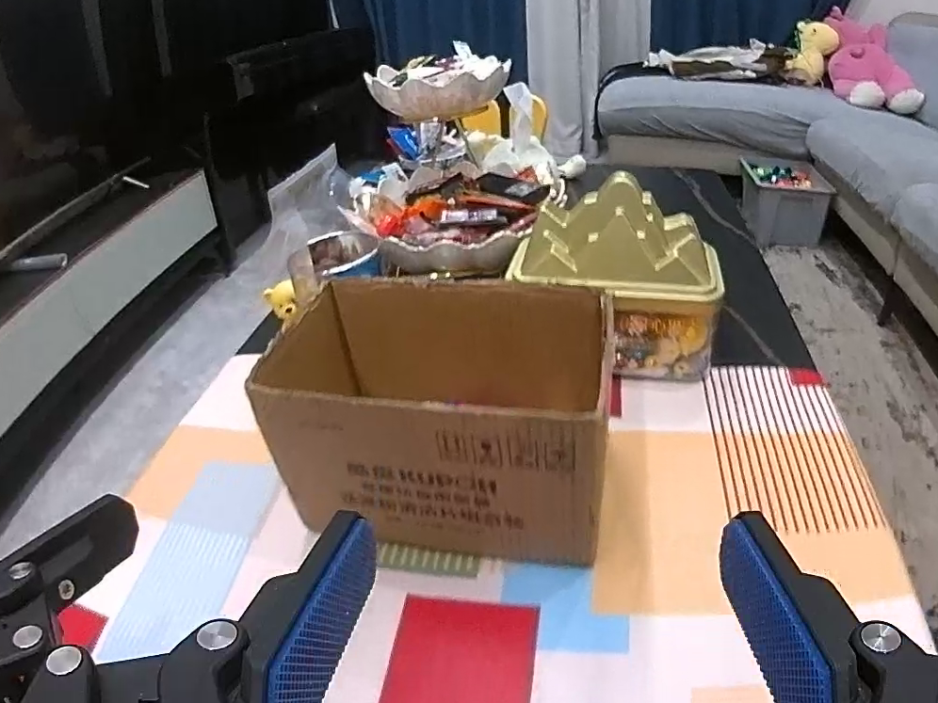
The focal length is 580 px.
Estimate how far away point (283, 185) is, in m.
0.646
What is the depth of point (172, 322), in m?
1.540
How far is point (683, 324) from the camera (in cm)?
53.9
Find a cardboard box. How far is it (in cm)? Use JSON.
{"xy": [447, 414], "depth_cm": 32.5}
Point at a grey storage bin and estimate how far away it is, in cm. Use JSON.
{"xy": [783, 214], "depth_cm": 169.2}
